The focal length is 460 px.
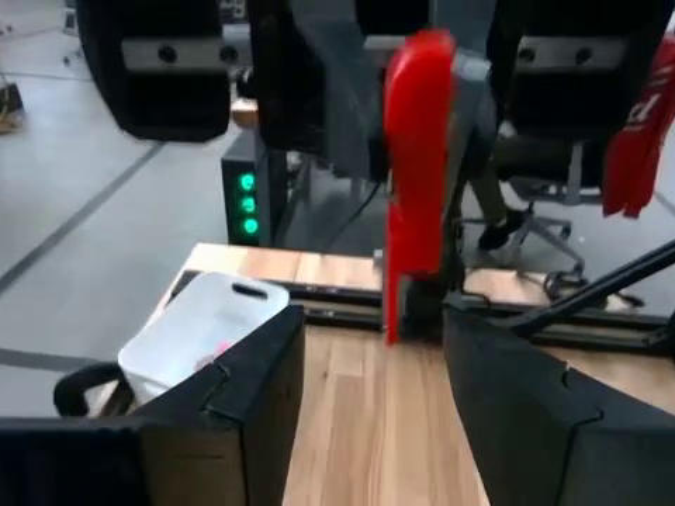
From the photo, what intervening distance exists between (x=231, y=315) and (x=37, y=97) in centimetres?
552.4

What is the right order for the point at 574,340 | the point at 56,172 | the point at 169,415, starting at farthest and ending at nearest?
the point at 56,172 → the point at 574,340 → the point at 169,415

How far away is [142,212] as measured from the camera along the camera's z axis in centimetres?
293.1

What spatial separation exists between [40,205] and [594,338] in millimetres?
3265

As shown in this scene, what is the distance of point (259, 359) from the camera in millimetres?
78

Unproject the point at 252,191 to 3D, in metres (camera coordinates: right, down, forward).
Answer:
(-0.435, -0.312, 2.337)

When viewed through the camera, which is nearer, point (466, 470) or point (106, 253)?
point (466, 470)

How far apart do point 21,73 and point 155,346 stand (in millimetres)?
6058

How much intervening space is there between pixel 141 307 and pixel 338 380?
1.79 m

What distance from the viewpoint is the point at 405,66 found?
0.288 feet

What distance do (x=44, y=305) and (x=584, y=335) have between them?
227.6cm

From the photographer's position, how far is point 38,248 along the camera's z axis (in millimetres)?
2536

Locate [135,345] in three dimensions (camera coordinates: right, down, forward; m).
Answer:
(-0.240, 0.110, 0.541)

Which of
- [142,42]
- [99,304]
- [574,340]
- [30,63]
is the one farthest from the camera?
[30,63]

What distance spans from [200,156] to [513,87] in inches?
151.79

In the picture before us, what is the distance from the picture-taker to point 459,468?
51.2 cm

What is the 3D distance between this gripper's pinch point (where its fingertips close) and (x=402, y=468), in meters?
0.47

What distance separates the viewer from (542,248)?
250.5 centimetres

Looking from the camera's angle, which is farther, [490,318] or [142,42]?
[490,318]

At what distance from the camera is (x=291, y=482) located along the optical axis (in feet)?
1.62

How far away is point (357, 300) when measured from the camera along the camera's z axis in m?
0.73

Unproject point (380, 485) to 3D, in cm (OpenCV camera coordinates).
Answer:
(4.7, 25.5, 49.3)

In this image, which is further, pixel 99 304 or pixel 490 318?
pixel 99 304

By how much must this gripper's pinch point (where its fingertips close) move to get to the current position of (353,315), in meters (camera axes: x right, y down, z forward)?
(0.014, 0.077, 0.599)

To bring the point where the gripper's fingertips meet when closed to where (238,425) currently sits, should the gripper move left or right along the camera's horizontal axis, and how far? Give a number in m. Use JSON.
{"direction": "left", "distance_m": 0.023}

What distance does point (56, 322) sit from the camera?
203.0cm

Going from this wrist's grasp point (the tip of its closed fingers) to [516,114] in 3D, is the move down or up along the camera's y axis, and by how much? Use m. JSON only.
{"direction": "up", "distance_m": 0.074}
